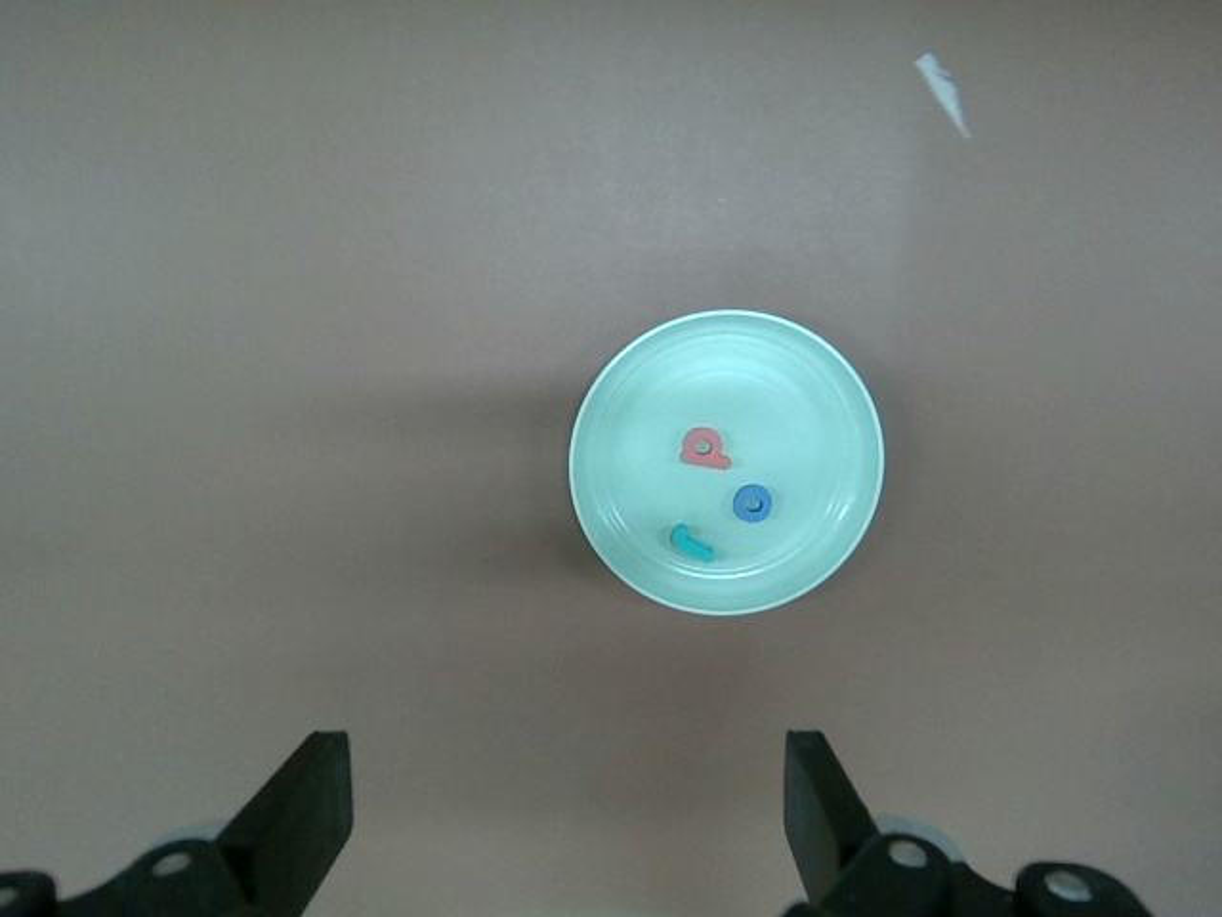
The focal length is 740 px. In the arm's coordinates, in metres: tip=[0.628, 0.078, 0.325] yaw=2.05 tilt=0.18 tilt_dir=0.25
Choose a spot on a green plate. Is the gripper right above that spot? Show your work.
Green plate: pixel (631, 402)
Where the gripper would land: (621, 429)
Gap right in the image ≈ 0.006 m
Gap up in the image ≈ 0.018 m
Image right, in the arm's axes = (cos(yaw), sin(yaw)) = (cos(2.05), sin(2.05)) = (-0.461, 0.887)
Image up, in the arm's axes = (-sin(yaw), cos(yaw)) = (-0.887, -0.461)
Move = gap right * image right + gap up * image up = 0.006 * (-0.461, 0.887) + 0.018 * (-0.887, -0.461) = (-0.019, -0.003) m
New position = tip + move = (0.628, 0.078) + (-0.019, -0.003) = (0.609, 0.075) m
Length of the move = sqrt((-0.019)^2 + (-0.003)^2) = 0.019 m
Lined up (within 0.02 m)? 0.019 < 0.02, so yes
